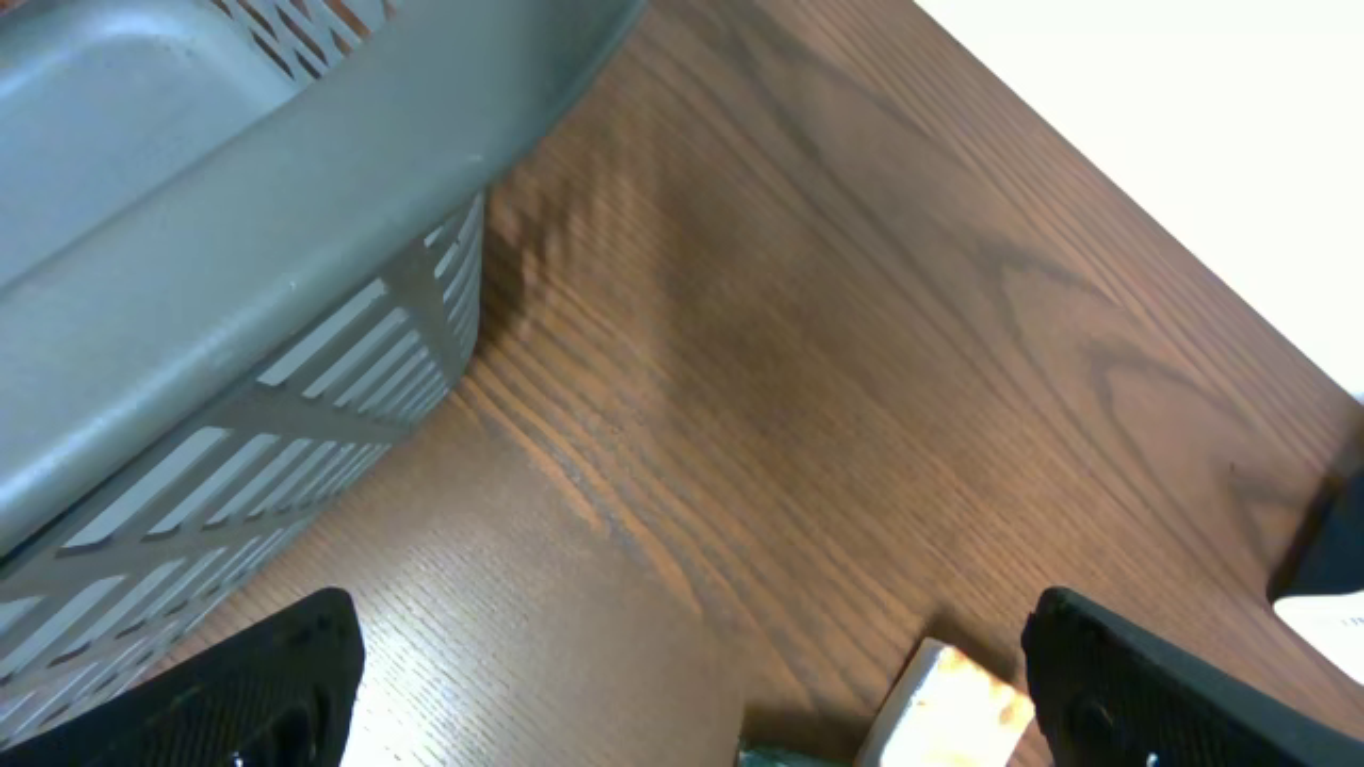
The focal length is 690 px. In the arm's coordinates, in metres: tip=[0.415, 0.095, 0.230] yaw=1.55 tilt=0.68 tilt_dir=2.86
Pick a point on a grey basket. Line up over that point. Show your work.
Grey basket: pixel (239, 273)
Spot straight below the gripper: (579, 553)
Gap right in the picture ≈ -0.055 m
Gap up in the picture ≈ 0.042 m
Picture right, in the arm's axes = (cos(yaw), sin(yaw)) = (cos(1.55), sin(1.55)) = (0.021, 1.000)
Picture up, in the arm's axes = (-sin(yaw), cos(yaw)) = (-1.000, 0.021)
Move = gap right × picture right + gap up × picture up = -0.055 × (0.021, 1.000) + 0.042 × (-1.000, 0.021) = (-0.043, -0.054) m
Goal = tip + move = (0.415, 0.095) + (-0.043, -0.054) = (0.372, 0.041) m
Length of the move = √((-0.043)² + (-0.054)²) = 0.069 m
Lined up already (within 0.02 m)? 0.069 ≥ 0.02, so no
